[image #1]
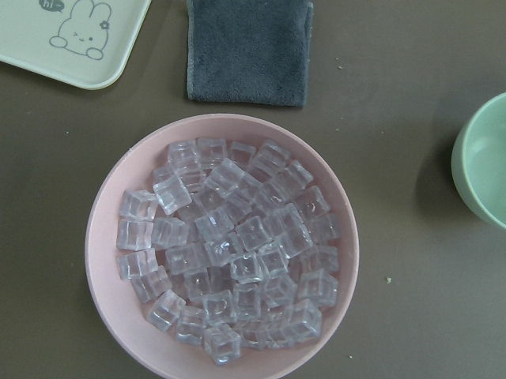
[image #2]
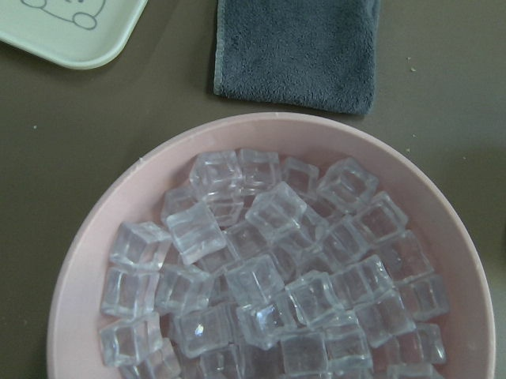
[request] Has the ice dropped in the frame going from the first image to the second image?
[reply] no
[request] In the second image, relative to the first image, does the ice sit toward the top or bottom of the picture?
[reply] top
